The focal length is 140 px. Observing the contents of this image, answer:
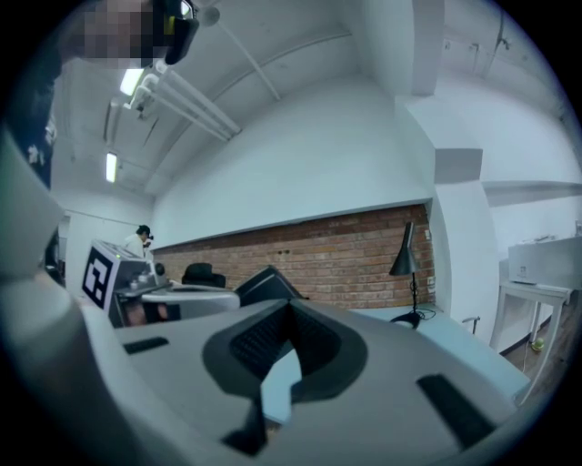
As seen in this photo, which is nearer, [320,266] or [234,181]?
[320,266]

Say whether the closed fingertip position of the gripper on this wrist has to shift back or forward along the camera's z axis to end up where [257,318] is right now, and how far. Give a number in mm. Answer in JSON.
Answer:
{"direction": "back", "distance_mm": 31}

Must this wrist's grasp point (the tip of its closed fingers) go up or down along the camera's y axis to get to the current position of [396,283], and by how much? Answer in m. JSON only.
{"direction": "down", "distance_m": 0.269}

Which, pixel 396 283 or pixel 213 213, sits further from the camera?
pixel 213 213

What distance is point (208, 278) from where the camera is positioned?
1.090 meters

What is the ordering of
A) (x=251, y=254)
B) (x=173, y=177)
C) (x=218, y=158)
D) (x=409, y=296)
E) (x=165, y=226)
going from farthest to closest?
(x=173, y=177) > (x=165, y=226) > (x=218, y=158) > (x=251, y=254) > (x=409, y=296)

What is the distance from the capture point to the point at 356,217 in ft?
2.942

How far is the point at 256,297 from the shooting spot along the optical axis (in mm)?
143

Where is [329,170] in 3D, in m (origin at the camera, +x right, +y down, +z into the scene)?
(0.256, -0.434, 0.884)

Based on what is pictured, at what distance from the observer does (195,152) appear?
1.935 m

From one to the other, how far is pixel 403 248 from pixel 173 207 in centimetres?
306.1

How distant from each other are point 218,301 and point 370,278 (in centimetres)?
92.6

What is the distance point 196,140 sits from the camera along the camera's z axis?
1.720 m

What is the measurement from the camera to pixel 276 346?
86mm

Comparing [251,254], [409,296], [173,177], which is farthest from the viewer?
[173,177]

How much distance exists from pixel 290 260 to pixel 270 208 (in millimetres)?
433

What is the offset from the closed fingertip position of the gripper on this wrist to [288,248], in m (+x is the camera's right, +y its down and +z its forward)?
(-0.024, 0.072, 0.971)

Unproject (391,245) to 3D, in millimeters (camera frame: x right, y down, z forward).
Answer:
(642, 79, 776)

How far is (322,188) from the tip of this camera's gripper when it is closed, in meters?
0.884

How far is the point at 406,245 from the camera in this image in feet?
1.792

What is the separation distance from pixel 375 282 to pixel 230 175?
5.343 feet

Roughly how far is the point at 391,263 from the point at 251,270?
1.115 metres

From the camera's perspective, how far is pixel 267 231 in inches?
46.74

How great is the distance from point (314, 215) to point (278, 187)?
14.79 inches

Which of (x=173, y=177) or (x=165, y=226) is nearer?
(x=165, y=226)

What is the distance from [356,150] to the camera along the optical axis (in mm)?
821

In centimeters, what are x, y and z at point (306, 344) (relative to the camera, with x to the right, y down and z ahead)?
(1.0, 7.8, 8.0)
